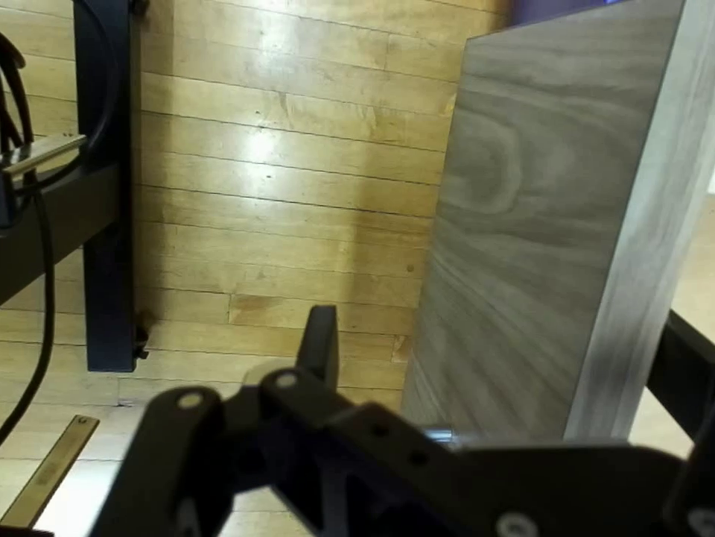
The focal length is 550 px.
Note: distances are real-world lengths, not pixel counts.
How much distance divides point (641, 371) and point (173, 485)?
11.4 cm

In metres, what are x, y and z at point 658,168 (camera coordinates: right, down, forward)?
(0.070, -0.023, 0.124)

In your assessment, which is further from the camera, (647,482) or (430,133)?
(430,133)

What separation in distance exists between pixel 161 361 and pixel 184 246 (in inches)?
8.78

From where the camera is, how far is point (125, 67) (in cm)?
82.1

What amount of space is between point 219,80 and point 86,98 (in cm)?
20.2

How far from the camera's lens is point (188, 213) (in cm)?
96.5

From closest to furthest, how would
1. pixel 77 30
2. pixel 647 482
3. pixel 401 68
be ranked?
pixel 647 482, pixel 77 30, pixel 401 68

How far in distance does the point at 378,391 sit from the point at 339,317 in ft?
0.617

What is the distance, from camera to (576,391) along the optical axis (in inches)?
5.48

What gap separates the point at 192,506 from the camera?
0.089 m

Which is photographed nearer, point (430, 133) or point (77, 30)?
point (77, 30)

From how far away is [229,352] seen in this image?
3.472 ft

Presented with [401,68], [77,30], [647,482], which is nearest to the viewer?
[647,482]

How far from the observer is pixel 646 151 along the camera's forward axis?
123 mm

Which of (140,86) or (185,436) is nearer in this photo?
(185,436)

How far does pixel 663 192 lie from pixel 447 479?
8.9cm

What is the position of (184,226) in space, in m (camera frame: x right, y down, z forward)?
(-0.302, -0.074, 0.971)

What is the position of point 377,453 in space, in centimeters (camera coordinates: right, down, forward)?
(0.3, 2.9, 8.6)

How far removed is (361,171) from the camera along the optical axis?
0.986 meters

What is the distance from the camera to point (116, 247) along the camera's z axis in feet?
2.842

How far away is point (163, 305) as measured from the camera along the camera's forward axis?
1006mm

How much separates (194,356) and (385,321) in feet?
1.217
